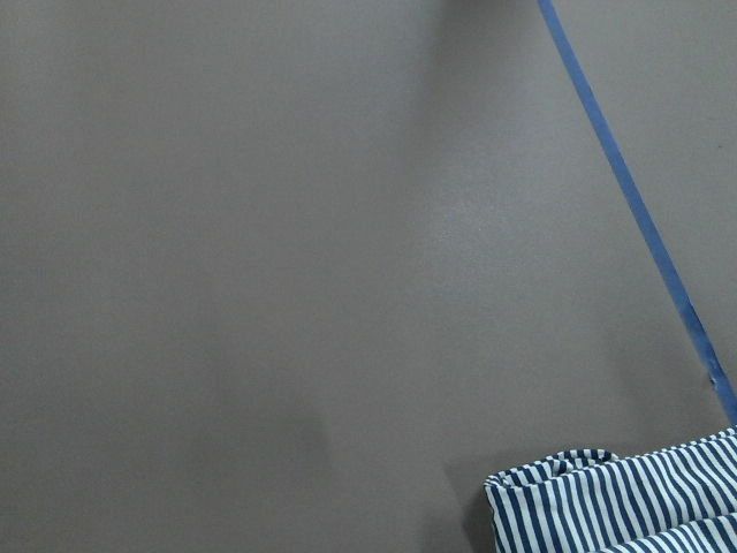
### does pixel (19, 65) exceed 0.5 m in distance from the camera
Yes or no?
no

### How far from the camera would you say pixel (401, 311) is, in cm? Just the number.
27.7

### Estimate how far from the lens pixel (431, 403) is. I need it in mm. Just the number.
263

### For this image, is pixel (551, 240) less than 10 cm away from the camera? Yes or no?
no

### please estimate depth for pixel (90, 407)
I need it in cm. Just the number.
24.8

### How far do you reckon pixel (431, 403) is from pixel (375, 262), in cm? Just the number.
7.9

